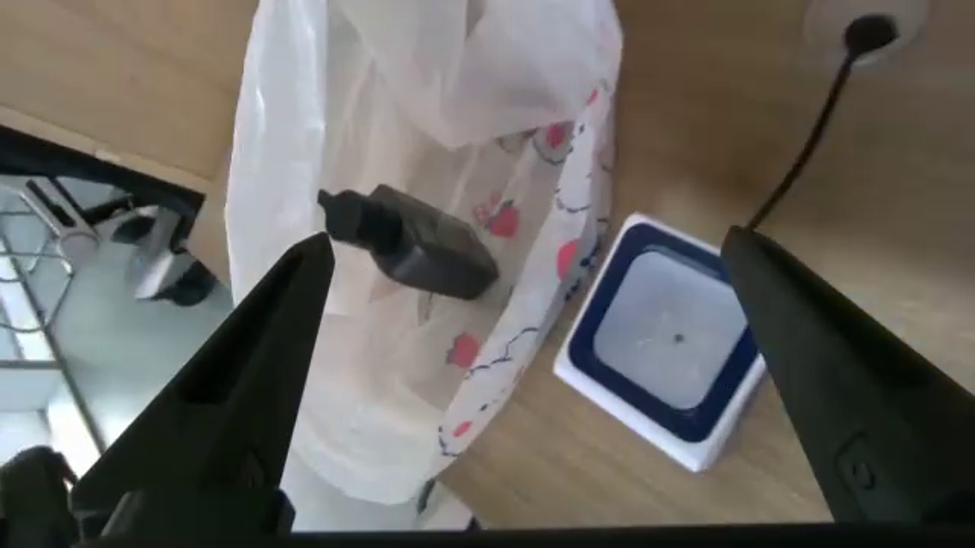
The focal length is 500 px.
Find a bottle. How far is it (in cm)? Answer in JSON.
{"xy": [419, 242], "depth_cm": 31.2}
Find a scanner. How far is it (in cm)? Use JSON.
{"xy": [669, 343], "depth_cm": 25.6}
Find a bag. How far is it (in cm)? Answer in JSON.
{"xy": [305, 181], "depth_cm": 28.0}
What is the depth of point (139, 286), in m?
1.847
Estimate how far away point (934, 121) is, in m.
0.273
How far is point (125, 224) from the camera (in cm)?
179.5
